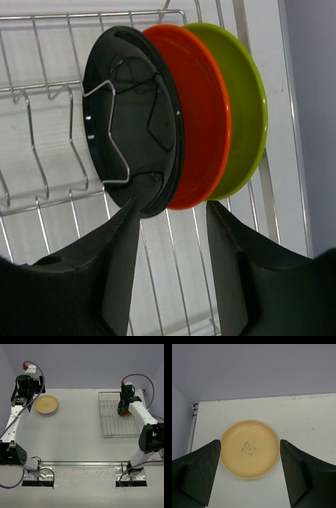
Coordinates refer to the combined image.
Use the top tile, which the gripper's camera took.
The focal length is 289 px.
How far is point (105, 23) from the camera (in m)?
0.298
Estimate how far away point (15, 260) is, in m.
0.276
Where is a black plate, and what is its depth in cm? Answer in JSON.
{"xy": [132, 149], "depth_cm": 23.5}
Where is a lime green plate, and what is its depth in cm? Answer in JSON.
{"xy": [242, 124], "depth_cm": 20.6}
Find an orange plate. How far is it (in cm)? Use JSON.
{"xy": [202, 146], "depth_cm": 21.6}
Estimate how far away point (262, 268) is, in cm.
5.9
